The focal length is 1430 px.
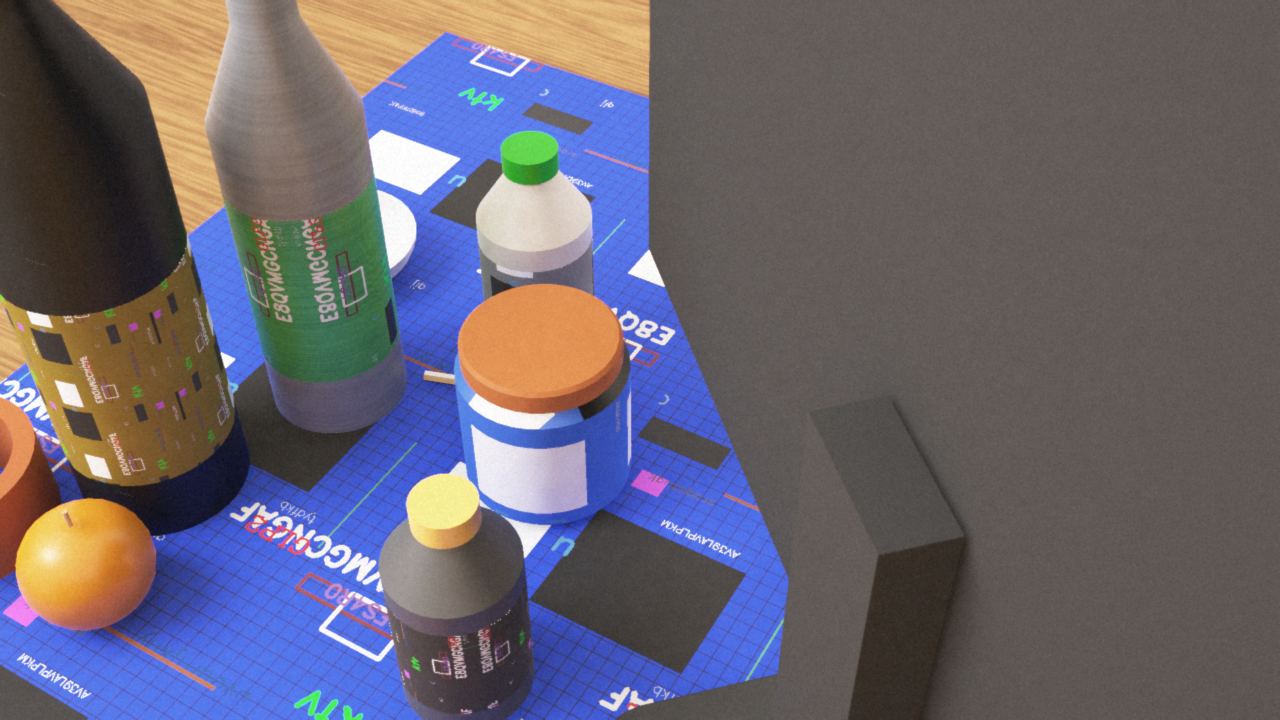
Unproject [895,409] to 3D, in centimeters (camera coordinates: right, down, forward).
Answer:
(7.6, 1.5, 42.4)

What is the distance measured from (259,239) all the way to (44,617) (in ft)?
0.675

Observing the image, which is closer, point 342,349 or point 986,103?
point 986,103

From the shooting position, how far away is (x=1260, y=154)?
9.30 inches

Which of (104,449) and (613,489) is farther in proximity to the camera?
(613,489)

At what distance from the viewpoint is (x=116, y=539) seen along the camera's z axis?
0.674 meters

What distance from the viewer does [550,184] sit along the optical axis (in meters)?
0.748

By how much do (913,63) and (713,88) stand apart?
0.195 meters

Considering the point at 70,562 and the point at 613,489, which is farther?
the point at 613,489

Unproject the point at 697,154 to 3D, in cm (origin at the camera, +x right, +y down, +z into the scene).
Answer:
(2.4, -8.6, 59.7)

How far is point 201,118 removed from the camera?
246.3cm

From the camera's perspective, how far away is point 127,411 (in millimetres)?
679

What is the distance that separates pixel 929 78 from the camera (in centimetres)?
35.8

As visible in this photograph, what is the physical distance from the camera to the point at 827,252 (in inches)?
18.03

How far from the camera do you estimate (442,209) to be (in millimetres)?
938

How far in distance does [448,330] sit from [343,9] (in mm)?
2028

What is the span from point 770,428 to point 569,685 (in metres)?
0.191
